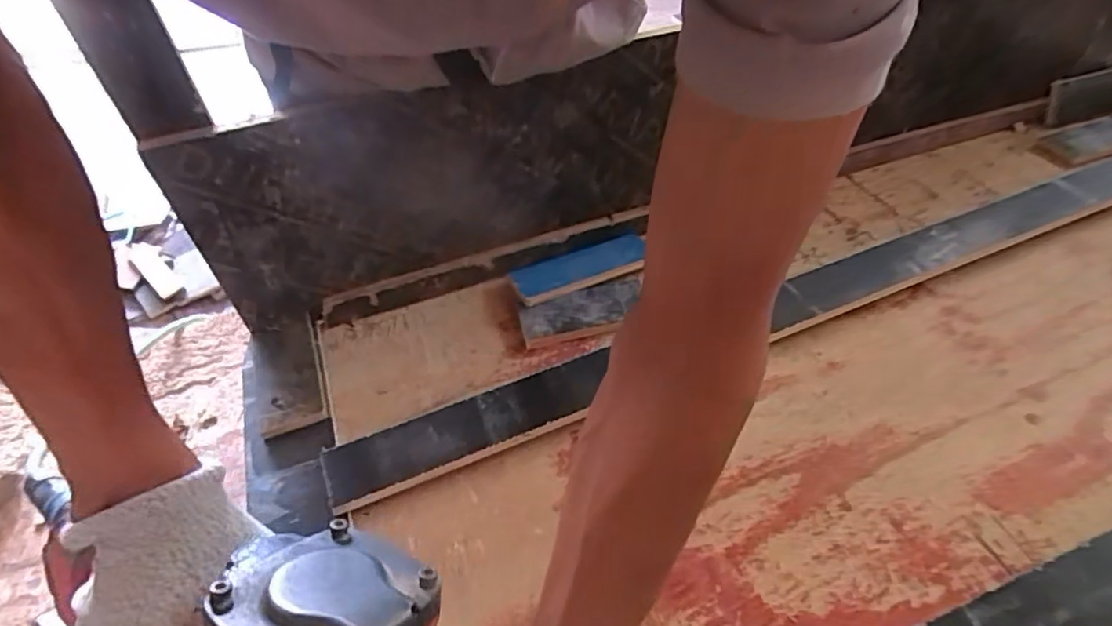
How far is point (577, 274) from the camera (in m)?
0.73
